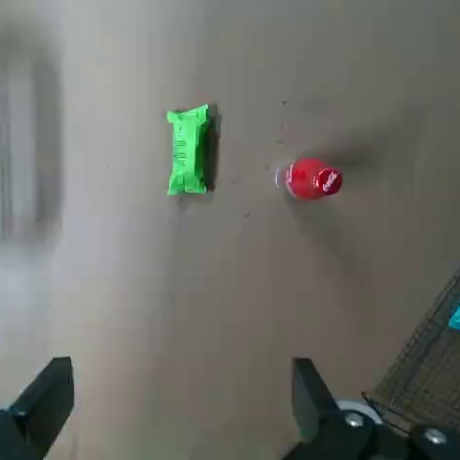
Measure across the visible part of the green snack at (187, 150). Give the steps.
True size ≈ 11.4 cm
Endpoints: (187, 111), (188, 193)
Size in pixels = sqrt((188 - 187)^2 + (193 - 111)^2) = 82 px
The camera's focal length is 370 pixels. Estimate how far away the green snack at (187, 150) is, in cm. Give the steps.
Distance from the camera = focal length * true size / size in pixels = 370 * 11.4 / 82 = 51.4 cm
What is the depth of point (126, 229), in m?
0.570
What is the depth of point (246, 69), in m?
0.527
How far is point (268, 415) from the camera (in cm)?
61.2
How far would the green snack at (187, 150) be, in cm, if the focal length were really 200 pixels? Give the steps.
Distance from the camera = focal length * true size / size in pixels = 200 * 11.4 / 82 = 27.8 cm
